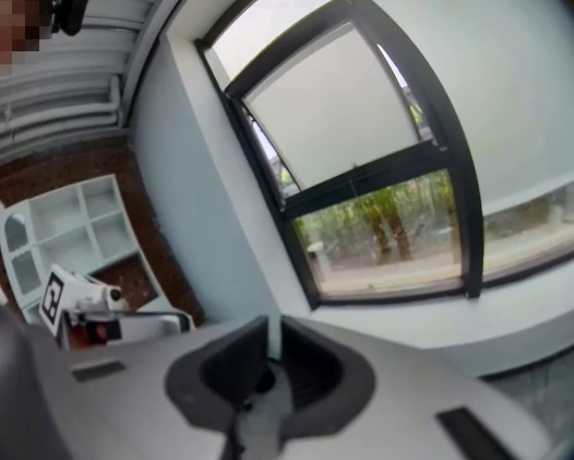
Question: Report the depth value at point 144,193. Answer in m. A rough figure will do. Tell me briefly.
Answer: Point 144,193 appears at a camera distance of 1.32 metres.

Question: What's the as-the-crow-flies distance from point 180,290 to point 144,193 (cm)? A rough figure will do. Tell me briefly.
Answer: Between point 180,290 and point 144,193, the distance is 107 centimetres.

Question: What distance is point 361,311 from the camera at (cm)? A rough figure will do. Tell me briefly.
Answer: The z-distance from the camera to point 361,311 is 85 centimetres.

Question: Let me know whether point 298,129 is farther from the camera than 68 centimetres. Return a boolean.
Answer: True

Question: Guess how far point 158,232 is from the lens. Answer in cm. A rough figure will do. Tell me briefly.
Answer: The z-distance from the camera to point 158,232 is 137 centimetres.

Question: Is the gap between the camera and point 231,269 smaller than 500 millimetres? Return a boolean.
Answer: False

